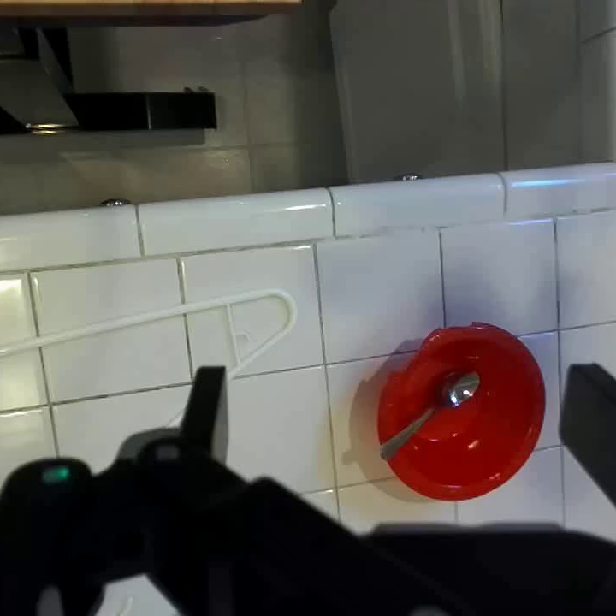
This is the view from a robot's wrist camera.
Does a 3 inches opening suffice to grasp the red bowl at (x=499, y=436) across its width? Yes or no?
No
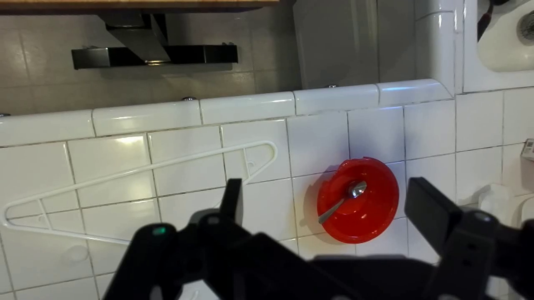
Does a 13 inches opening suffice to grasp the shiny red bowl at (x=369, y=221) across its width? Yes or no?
Yes
